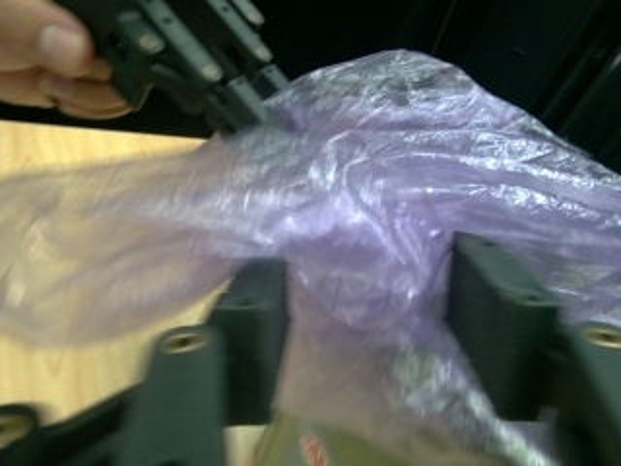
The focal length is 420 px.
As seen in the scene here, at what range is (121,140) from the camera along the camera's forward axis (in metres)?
0.51

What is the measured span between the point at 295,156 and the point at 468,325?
8.3 cm

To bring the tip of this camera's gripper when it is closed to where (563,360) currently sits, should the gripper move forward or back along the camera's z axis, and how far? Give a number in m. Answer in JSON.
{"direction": "back", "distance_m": 0.051}

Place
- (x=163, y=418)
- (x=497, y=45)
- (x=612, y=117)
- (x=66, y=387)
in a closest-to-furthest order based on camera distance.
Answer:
(x=163, y=418) → (x=66, y=387) → (x=497, y=45) → (x=612, y=117)

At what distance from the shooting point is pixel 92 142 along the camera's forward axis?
0.48 m

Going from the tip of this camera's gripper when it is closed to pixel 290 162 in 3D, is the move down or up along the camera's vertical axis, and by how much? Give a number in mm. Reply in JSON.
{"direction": "up", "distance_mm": 30}

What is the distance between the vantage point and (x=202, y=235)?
120 millimetres

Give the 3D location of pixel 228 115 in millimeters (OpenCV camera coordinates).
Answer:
(-32, -46, 167)

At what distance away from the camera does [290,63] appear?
4.750 feet

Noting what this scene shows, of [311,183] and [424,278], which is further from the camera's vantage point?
[311,183]

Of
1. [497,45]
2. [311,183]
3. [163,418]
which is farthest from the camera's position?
[497,45]

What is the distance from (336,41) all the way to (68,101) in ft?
4.55

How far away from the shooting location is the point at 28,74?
20.4cm

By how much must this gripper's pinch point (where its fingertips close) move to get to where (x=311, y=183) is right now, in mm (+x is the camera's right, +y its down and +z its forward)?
(-14, -22, 23)

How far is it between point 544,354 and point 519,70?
1.67 metres

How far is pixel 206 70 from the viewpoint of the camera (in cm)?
16.0

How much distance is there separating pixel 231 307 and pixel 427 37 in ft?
5.22

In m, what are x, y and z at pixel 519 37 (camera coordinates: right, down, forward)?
(0.732, -0.685, 1.433)

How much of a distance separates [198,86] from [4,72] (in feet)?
0.36

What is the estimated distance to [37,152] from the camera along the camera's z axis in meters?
0.44

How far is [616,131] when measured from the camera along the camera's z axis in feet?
5.73

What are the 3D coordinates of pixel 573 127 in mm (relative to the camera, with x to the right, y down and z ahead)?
(907, -365, 1400)

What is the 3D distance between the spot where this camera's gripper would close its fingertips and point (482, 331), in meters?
0.04

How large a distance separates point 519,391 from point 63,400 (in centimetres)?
27.6

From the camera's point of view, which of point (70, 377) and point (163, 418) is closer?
point (163, 418)

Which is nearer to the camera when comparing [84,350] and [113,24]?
[113,24]

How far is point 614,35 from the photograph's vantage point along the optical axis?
1343mm
